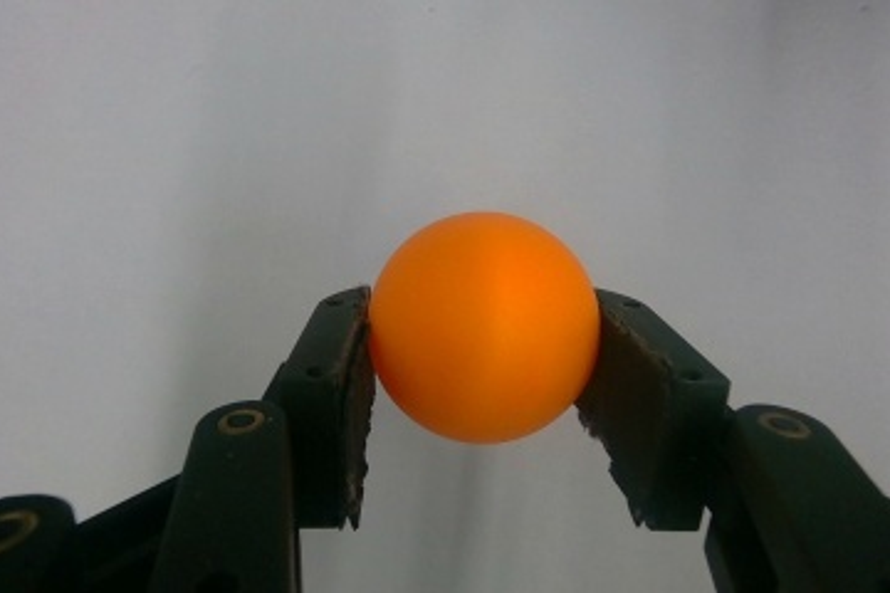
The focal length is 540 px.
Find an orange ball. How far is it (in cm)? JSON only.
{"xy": [483, 307], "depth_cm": 7.2}
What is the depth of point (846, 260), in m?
0.155
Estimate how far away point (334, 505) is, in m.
0.071
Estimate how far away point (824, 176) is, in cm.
15.9
